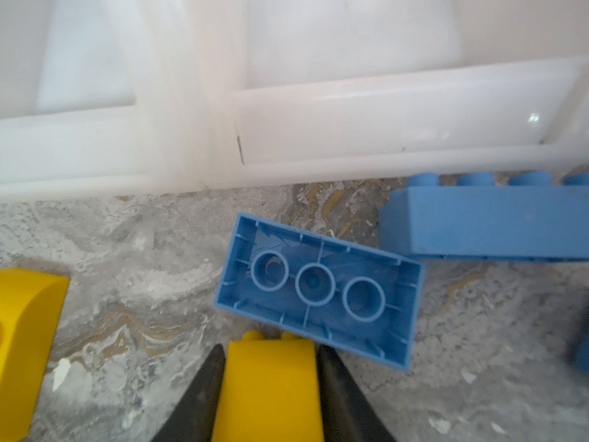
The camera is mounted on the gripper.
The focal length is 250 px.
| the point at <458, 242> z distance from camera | 76 millimetres |
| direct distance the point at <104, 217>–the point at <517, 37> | 180 millimetres |
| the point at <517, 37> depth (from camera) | 92 millimetres |
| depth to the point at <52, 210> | 114 millimetres |
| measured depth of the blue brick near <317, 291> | 89 millimetres |
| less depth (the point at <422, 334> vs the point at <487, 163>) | the point at <487, 163> |
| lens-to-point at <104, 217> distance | 113 millimetres |
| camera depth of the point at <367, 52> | 119 millimetres |
